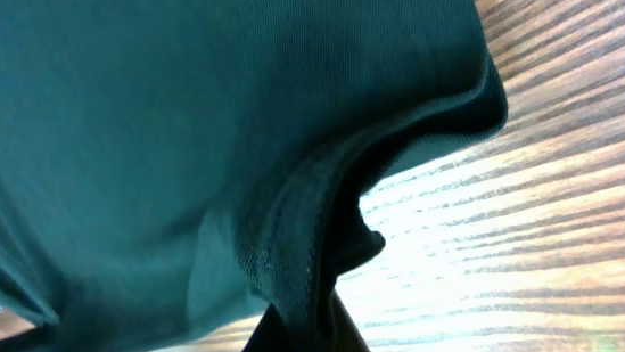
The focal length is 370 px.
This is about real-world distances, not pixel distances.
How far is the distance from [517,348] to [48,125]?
0.896 feet

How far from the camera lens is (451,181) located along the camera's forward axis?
13.9 cm

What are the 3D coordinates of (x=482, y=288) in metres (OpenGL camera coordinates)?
(0.075, -0.050, -0.165)

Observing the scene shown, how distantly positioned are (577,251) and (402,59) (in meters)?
0.096

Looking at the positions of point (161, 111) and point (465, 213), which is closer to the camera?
point (465, 213)

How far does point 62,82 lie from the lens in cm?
18.1

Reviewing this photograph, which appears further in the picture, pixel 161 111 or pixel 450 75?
pixel 161 111

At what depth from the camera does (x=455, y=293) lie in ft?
0.566

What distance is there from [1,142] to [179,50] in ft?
0.567

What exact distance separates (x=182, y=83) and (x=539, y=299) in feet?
0.575

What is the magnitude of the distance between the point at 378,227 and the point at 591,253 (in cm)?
7.8

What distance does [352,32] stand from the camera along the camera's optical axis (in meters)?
0.118

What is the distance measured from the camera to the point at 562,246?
13.8 cm

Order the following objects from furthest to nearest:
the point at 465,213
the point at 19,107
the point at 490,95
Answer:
the point at 19,107, the point at 465,213, the point at 490,95

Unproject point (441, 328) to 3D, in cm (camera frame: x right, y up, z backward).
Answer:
(6.5, -7.8, -19.1)

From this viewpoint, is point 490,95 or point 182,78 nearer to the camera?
point 490,95

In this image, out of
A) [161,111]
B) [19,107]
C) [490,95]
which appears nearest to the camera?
[490,95]

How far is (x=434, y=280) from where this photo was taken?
17.2 cm

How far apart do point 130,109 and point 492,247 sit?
6.78 inches

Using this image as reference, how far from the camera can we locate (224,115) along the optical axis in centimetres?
15.6

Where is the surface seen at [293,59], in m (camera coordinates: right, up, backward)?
(-0.007, 0.042, -0.131)

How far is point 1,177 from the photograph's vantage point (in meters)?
0.253

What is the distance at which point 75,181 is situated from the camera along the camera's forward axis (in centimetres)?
22.4
